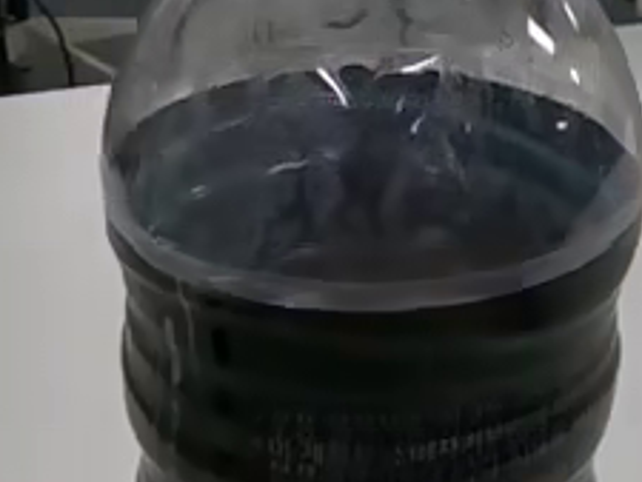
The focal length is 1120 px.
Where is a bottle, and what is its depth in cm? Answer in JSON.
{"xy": [378, 209], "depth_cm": 11.5}
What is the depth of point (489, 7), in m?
0.12
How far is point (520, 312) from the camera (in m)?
0.12
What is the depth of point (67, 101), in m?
0.47
